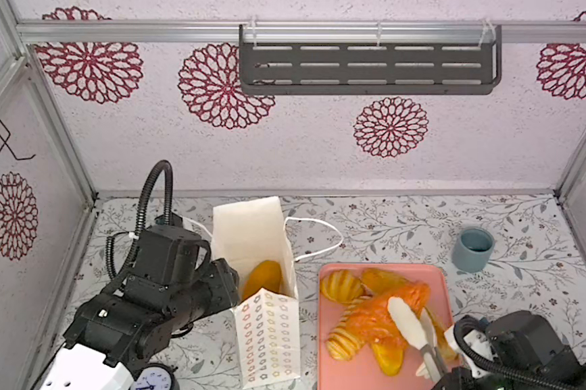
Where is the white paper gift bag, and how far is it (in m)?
(267, 325), 0.801 m
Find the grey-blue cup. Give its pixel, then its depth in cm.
(472, 250), 104.9 cm
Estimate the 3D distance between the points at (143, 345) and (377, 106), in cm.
79.8
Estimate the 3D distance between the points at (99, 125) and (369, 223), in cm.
65.2
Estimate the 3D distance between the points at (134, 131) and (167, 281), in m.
0.71
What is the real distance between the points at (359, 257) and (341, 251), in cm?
4.2
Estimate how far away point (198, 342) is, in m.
0.98
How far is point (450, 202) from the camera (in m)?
1.23
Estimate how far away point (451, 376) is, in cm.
63.0
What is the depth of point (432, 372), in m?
0.71
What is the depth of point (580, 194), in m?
1.25
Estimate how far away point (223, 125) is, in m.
1.14
